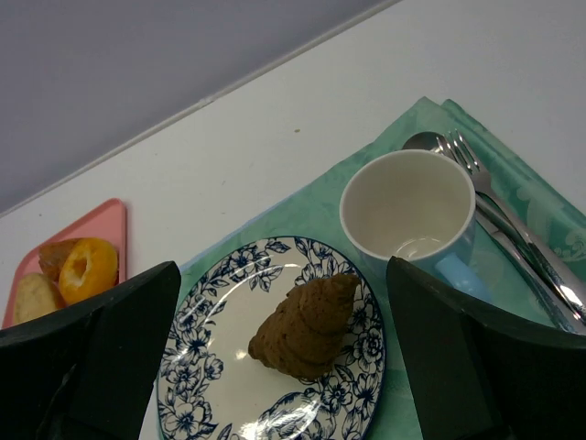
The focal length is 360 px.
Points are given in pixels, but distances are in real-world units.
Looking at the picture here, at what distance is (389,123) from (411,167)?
0.558ft

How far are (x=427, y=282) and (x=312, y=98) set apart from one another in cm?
41.8

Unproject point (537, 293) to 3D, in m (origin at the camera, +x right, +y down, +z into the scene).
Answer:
(0.171, 0.050, 0.253)

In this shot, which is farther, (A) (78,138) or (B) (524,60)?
(A) (78,138)

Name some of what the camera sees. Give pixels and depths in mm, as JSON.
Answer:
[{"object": "plate", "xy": [215, 316], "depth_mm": 357}, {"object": "bread", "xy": [307, 324], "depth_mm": 243}, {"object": "white cup", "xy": [407, 204], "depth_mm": 277}]

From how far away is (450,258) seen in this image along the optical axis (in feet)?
0.671

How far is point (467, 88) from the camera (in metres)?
0.378

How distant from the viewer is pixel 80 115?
2.042 feet

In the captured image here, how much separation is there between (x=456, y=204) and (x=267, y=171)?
255 millimetres

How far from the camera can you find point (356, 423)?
0.247m

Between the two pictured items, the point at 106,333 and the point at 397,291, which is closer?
the point at 106,333

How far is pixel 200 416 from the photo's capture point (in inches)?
12.17

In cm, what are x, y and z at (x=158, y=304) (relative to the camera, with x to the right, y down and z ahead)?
(-4.8, 2.9, 12.8)

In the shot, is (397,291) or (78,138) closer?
(397,291)

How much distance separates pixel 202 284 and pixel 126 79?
0.408 meters

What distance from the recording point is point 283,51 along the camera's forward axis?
586mm

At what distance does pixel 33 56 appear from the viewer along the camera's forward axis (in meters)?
0.534

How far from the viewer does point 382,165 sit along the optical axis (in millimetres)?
249
